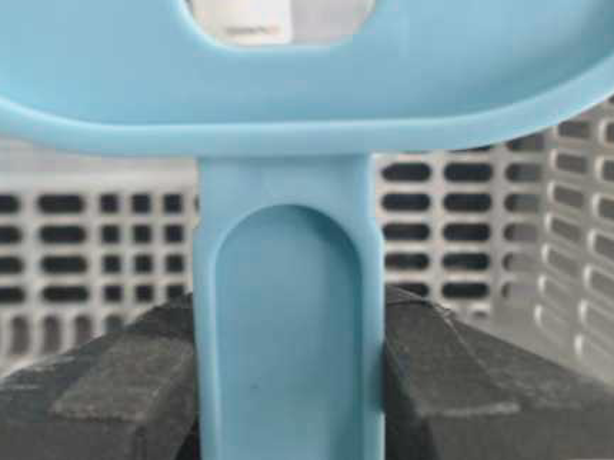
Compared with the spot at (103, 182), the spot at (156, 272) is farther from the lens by 7.0 cm.
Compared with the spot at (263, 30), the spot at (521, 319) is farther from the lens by 8.3 cm.
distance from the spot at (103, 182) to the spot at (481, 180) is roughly 18.2 cm
